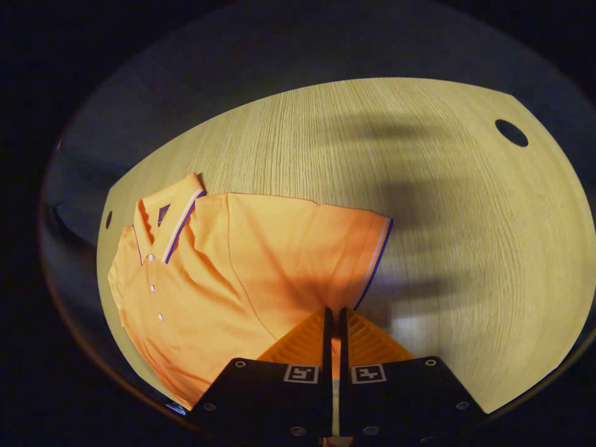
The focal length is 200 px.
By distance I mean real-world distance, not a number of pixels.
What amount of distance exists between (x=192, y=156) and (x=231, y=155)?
3.47 inches

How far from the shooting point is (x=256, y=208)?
184mm

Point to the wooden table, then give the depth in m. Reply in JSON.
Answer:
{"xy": [460, 249], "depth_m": 0.118}

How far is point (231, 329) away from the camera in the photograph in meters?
0.15

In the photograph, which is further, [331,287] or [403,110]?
[403,110]

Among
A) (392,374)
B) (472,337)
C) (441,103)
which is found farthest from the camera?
(441,103)

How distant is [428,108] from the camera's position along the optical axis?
6.44 inches

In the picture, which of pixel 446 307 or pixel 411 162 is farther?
pixel 411 162

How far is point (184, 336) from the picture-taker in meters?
0.17

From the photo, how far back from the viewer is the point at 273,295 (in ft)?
0.50

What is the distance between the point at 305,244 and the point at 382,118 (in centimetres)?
17.4

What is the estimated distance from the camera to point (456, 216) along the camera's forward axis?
0.13 m

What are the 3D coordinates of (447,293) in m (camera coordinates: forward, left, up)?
(0.112, -0.112, -0.062)

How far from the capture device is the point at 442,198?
13.4 cm

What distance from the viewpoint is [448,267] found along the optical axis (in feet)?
0.39

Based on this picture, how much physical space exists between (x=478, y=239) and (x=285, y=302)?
0.17 meters

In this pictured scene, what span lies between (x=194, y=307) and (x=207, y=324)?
2.4 cm

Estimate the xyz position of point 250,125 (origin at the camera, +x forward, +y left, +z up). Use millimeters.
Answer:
(235, 70, 149)

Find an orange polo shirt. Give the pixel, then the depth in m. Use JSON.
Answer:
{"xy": [213, 280], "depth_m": 0.167}
